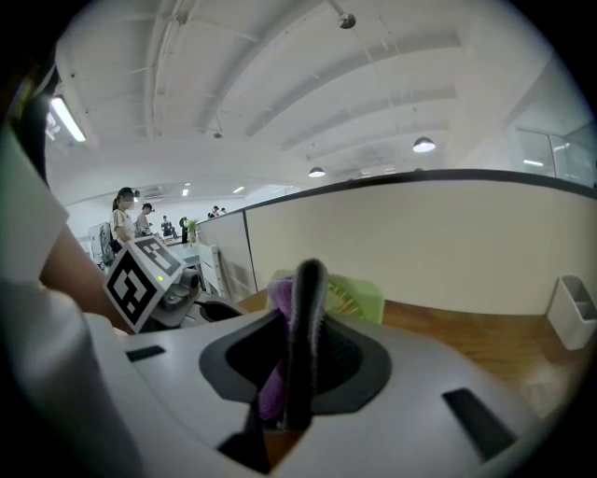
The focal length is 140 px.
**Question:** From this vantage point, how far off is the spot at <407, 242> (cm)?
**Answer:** Approximately 24.4 centimetres.

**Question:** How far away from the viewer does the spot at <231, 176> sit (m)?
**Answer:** Approximately 3.924 metres.

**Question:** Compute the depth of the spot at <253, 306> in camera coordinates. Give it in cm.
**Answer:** Approximately 32.8 centimetres.

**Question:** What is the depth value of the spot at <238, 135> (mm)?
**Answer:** Approximately 3567 millimetres.

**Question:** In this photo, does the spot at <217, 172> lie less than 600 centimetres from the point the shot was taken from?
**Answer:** Yes.

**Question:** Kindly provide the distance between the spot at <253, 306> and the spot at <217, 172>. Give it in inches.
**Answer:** Approximately 181.7 inches.

